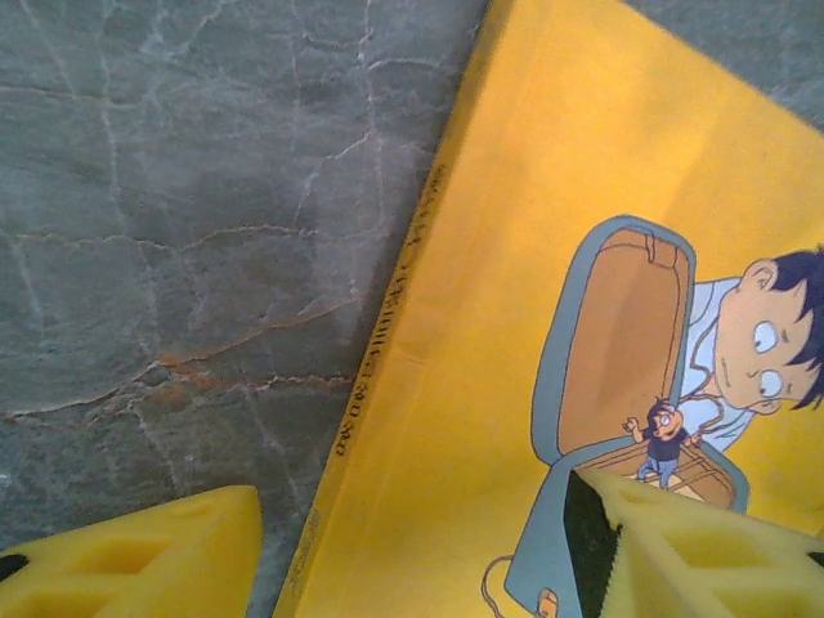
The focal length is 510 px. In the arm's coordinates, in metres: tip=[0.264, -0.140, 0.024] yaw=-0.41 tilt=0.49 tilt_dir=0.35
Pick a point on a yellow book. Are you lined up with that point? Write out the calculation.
Yellow book: pixel (605, 299)
Where the gripper would land: (404, 487)
Gap right in the image ≈ 0.044 m
Gap up in the image ≈ 0.034 m
Image right, in the arm's axes = (cos(yaw), sin(yaw)) = (cos(-0.41), sin(-0.41)) = (0.917, -0.399)
Image up, in the arm's axes = (-sin(yaw), cos(yaw)) = (0.399, 0.917)
Move = gap right × image right + gap up × image up = 0.044 × (0.917, -0.399) + 0.034 × (0.399, 0.917) = (0.054, 0.014) m
New position = tip + move = (0.264, -0.140) + (0.054, 0.014) = (0.318, -0.126) m
Length of the move = √(0.054² + 0.014²) = 0.056 m
Lined up (within 0.02 m)? 0.056 ≥ 0.02, so no
